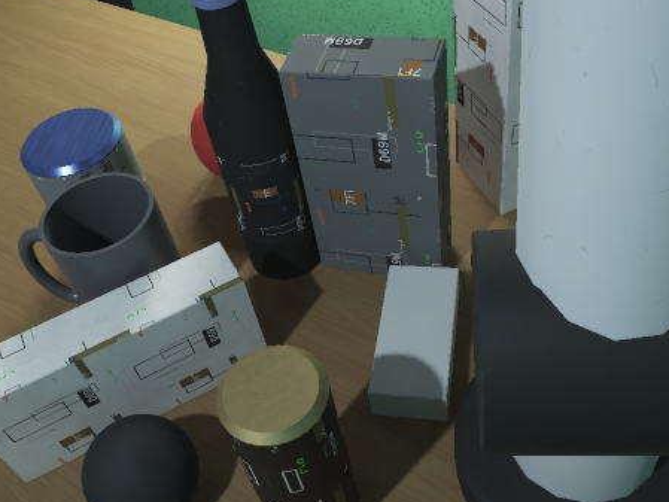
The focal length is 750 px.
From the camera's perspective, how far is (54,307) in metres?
0.572

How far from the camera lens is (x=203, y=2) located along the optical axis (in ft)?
1.345

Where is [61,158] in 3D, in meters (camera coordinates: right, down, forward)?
(-0.187, -0.063, 0.514)

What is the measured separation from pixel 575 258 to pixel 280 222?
268mm

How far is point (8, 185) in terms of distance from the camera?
68.1cm

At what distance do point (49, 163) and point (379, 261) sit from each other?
9.39 inches

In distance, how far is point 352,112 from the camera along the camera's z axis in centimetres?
44.2

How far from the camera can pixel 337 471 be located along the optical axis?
1.215 feet

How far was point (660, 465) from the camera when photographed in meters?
0.391

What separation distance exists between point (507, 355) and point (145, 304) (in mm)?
236

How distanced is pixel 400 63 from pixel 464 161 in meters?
0.195

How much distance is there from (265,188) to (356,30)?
0.665 meters

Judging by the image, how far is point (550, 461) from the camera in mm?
366

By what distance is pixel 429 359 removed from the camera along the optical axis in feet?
1.521

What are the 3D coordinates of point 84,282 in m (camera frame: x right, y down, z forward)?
(-0.155, 0.019, 0.463)

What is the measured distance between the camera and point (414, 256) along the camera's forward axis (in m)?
0.524

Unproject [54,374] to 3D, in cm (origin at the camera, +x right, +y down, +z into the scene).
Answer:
(-16.0, 7.1, 42.5)
